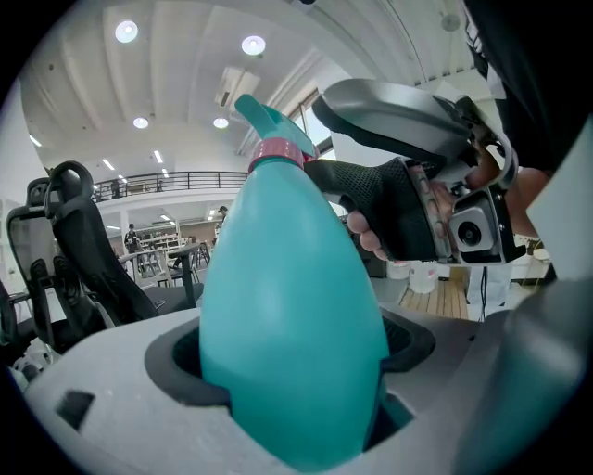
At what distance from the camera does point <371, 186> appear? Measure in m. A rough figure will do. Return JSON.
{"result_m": 0.1}
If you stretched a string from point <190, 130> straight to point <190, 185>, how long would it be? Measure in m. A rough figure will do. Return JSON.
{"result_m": 2.3}
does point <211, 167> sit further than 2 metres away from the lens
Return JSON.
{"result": true}
